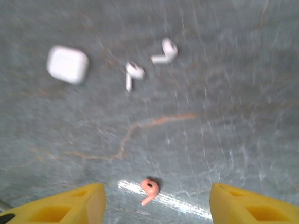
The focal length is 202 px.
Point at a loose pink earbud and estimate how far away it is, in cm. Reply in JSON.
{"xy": [149, 190], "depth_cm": 22.4}
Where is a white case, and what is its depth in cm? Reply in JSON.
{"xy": [67, 64], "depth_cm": 26.6}
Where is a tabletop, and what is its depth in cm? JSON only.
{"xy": [237, 123], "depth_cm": 20.6}
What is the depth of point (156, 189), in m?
0.23
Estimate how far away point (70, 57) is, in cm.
26.5
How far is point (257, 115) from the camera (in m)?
0.20
